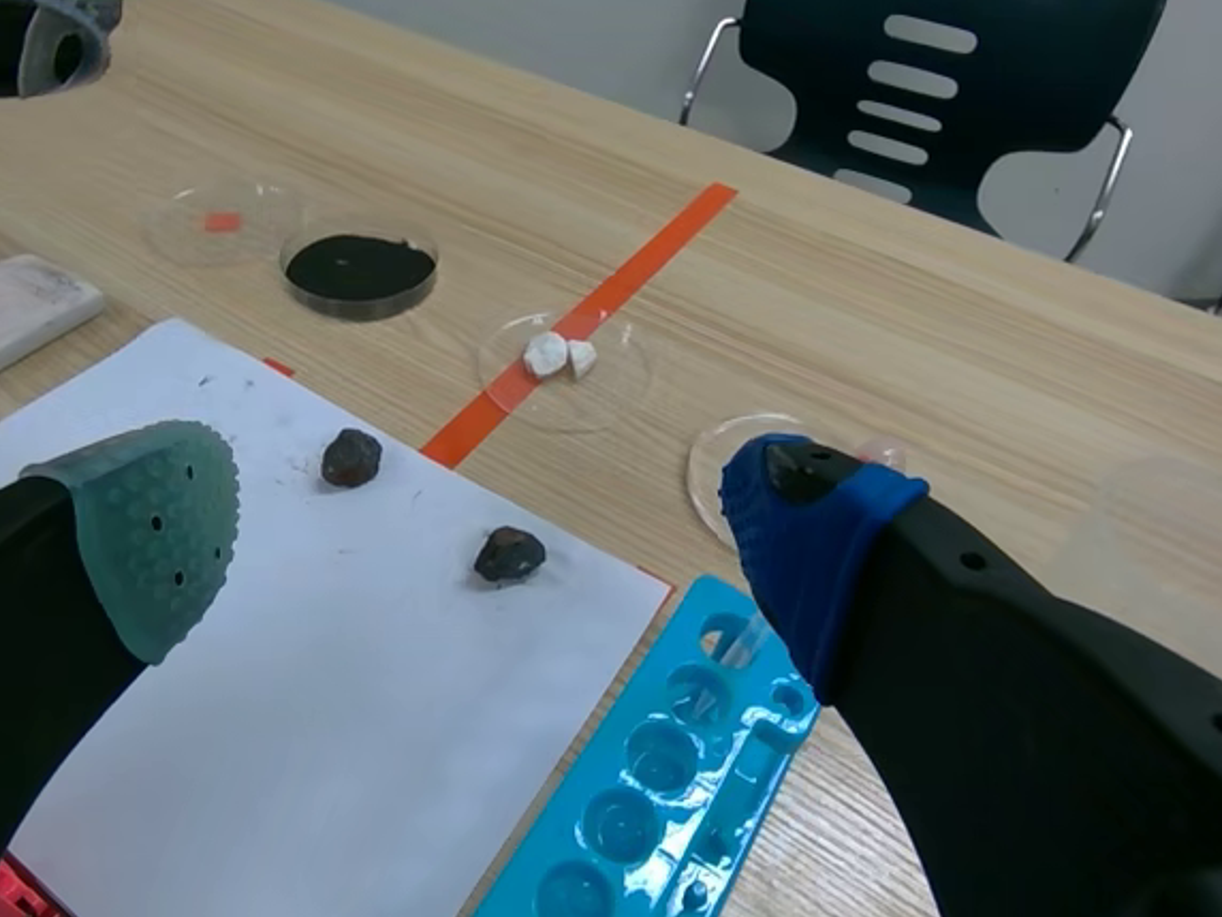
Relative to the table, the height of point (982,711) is 22 cm.
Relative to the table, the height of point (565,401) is 0 cm.
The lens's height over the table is 30 cm.
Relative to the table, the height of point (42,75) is 18 cm.
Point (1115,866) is 23 cm above the table.
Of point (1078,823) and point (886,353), point (1078,823) is higher.
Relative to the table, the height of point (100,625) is 20 cm.
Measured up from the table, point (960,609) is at 23 cm.
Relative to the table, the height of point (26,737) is 21 cm.
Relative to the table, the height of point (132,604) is 20 cm.
